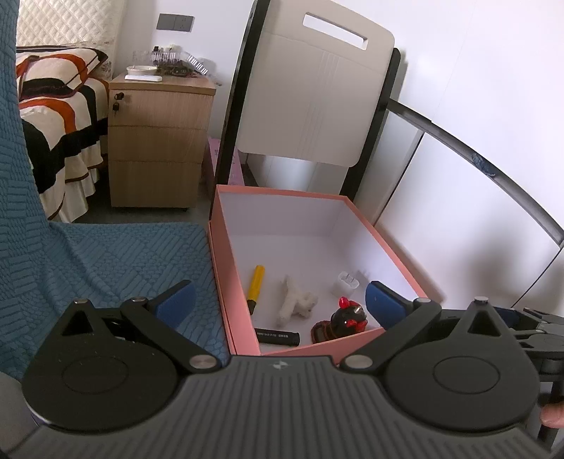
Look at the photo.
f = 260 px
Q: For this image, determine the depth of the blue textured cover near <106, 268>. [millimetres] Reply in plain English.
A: It's 397 millimetres away.
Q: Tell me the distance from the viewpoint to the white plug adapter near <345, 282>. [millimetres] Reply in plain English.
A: 479 millimetres.
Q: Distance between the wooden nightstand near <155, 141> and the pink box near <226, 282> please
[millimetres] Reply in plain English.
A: Roughly 791 millimetres.
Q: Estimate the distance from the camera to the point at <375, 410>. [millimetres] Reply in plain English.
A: Somewhere near 41 millimetres.
